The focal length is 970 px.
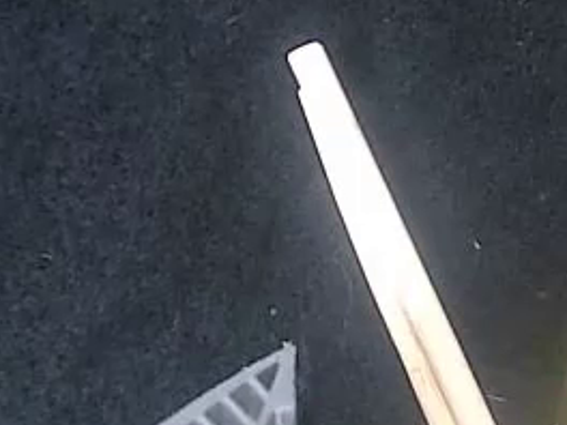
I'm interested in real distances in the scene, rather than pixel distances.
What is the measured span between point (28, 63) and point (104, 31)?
0.013 metres

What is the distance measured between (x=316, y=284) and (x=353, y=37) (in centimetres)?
4.2

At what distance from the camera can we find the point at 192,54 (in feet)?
0.544

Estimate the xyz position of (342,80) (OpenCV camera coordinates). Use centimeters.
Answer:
(1.0, -2.2, 16.4)

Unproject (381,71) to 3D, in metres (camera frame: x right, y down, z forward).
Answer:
(0.016, -0.024, 0.163)

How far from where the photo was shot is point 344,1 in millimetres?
163

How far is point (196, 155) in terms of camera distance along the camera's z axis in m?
0.166

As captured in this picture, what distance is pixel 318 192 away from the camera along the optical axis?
16.4 centimetres

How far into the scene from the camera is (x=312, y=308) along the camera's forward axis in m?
0.164

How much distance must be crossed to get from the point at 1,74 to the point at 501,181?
0.085 metres

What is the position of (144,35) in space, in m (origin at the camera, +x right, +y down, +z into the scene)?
(-0.023, -0.029, 0.167)

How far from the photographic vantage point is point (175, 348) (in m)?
0.166

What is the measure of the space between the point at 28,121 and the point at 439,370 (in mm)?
79

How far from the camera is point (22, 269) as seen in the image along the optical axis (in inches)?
6.63

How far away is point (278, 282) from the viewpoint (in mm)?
164

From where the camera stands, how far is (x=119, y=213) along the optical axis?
0.167m

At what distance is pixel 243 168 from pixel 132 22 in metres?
0.030
